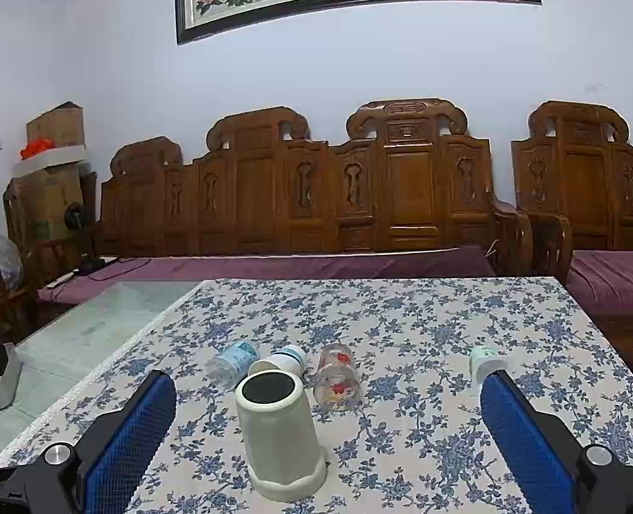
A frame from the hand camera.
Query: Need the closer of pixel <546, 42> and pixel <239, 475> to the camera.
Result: pixel <239, 475>
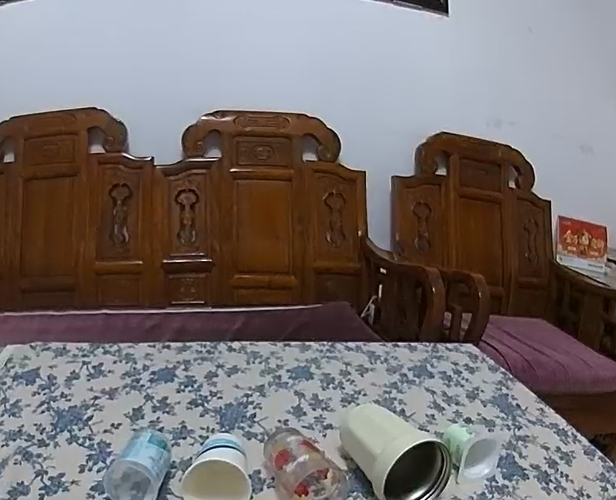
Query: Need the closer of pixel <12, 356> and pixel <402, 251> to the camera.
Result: pixel <12, 356>
